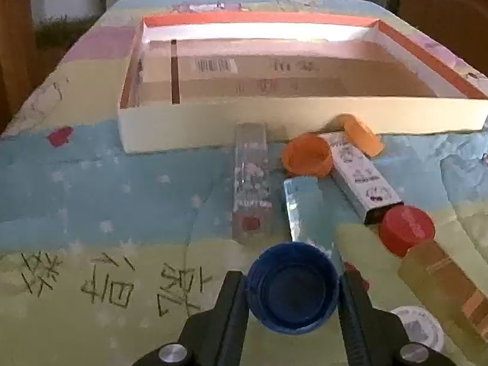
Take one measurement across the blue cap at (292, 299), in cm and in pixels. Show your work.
Real size: about 3.0 cm
Endpoints: (290, 242), (294, 335)
Apparent size = sqrt((294 - 290)^2 + (335 - 242)^2) = 93 px
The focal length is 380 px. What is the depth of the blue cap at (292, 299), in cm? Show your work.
Depth = focal length * real size / apparent size = 380 * 3.0 / 93 = 12.3 cm
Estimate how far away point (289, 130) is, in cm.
25.2
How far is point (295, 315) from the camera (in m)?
0.113
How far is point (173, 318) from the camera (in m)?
0.145
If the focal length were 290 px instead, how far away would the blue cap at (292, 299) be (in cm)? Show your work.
Depth = focal length * real size / apparent size = 290 * 3.0 / 93 = 9.4 cm
